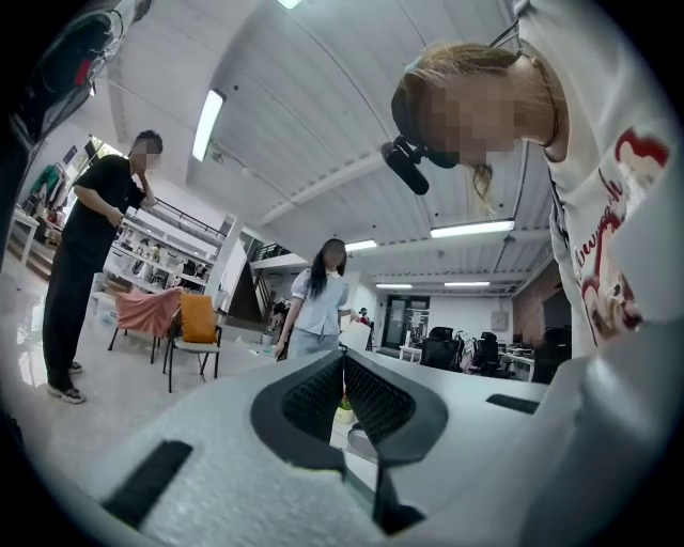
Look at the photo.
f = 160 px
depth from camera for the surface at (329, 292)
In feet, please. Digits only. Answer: 3.9
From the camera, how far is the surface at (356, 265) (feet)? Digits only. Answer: 17.4
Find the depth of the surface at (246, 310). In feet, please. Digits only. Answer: 18.4
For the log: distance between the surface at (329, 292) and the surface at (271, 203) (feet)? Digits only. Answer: 9.0
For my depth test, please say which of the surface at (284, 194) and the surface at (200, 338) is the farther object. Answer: surface at (284, 194)
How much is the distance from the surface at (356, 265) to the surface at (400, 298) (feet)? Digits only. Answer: 7.6
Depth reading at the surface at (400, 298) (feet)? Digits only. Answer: 19.9
